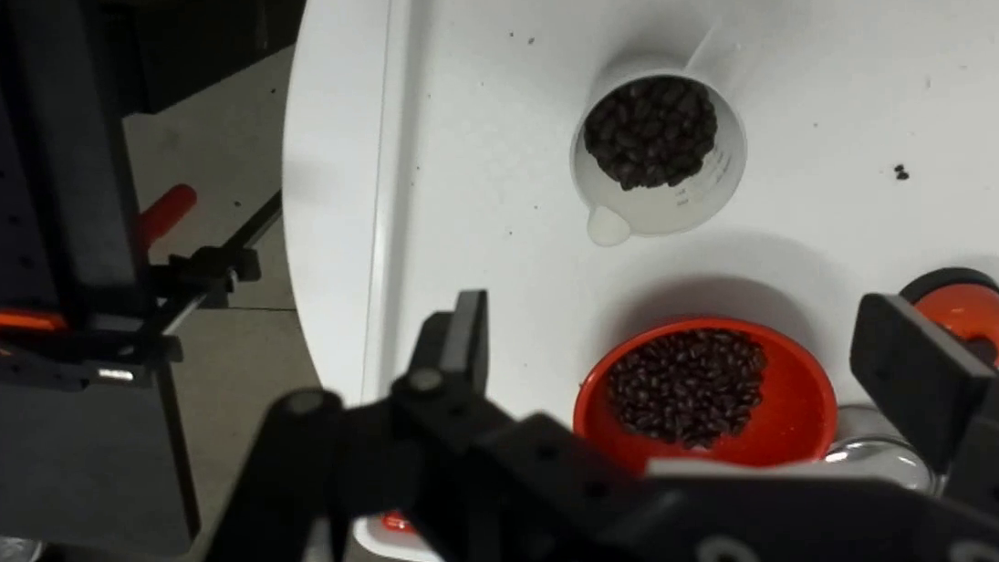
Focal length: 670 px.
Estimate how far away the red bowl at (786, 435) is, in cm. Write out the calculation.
Actual size ≈ 16.4 cm
Opposite edges: (576, 402), (830, 385)
Apparent size = √((830 - 576)² + (402 - 385)²) = 255 px
Distance = focal length × actual size / apparent size = 670 × 16.4 / 255 = 43.1 cm
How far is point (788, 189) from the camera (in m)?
0.418
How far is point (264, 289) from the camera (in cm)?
155.1
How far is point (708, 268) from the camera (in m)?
0.448
